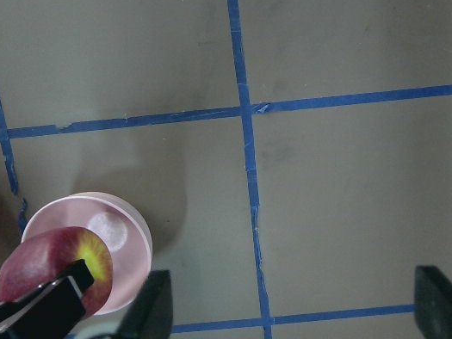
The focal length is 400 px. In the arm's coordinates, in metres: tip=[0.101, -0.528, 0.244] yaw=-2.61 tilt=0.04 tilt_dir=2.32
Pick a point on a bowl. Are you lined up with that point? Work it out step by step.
Bowl: at (102, 213)
Going straight down, the gripper lands at: (272, 157)
Offset right in the image: about -0.177 m
Offset up in the image: about -0.055 m
Image right, in the arm's axes = (cos(yaw), sin(yaw)) = (cos(-2.61), sin(-2.61)) = (-0.862, -0.507)
Image up, in the arm's axes = (-sin(yaw), cos(yaw)) = (0.507, -0.862)
Move = offset right * image right + offset up * image up = -0.177 * (-0.862, -0.507) + (-0.055) * (0.507, -0.862) = (0.125, 0.137) m
Target = tip + move = (0.101, -0.528) + (0.125, 0.137) = (0.226, -0.391) m
Length of the move = sqrt(0.125^2 + 0.137^2) = 0.185 m
Lined up (within 0.02 m)? 0.185 >= 0.02, so no
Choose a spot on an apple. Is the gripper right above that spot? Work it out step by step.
Apple: at (46, 255)
Going straight down, the gripper lands at: (272, 157)
Offset right in the image: about -0.178 m
Offset up in the image: about -0.051 m
Image right, in the arm's axes = (cos(yaw), sin(yaw)) = (cos(-2.61), sin(-2.61)) = (-0.862, -0.507)
Image up, in the arm's axes = (-sin(yaw), cos(yaw)) = (0.507, -0.862)
Move = offset right * image right + offset up * image up = -0.178 * (-0.862, -0.507) + (-0.051) * (0.507, -0.862) = (0.128, 0.134) m
Target = tip + move = (0.101, -0.528) + (0.128, 0.134) = (0.229, -0.394) m
Length of the move = sqrt(0.128^2 + 0.134^2) = 0.185 m
Lined up (within 0.02 m)? 0.185 >= 0.02, so no
